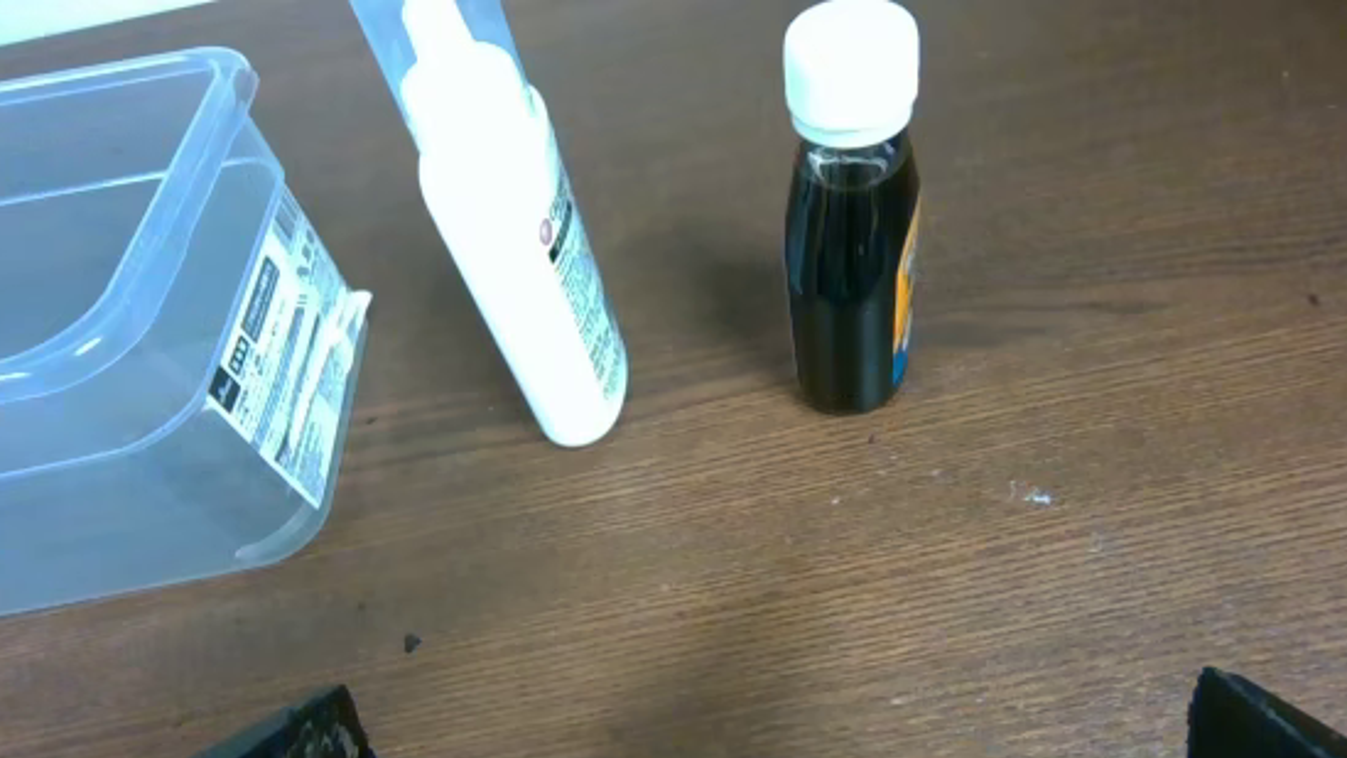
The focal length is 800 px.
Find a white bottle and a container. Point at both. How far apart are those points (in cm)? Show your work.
White bottle: pixel (491, 170), depth ~ 18.2 cm
Container: pixel (165, 310), depth ~ 19.1 cm
Difference across the image ~ 8.8 cm
Depth difference = 19.1 - 18.2 = 0.9 cm
Total distance = sqrt(difference across the image**2 + depth difference**2) = sqrt(8.8**2 + 0.9**2) = 8.8 cm
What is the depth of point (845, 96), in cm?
17.3
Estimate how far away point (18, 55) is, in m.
0.49
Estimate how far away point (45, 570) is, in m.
0.23
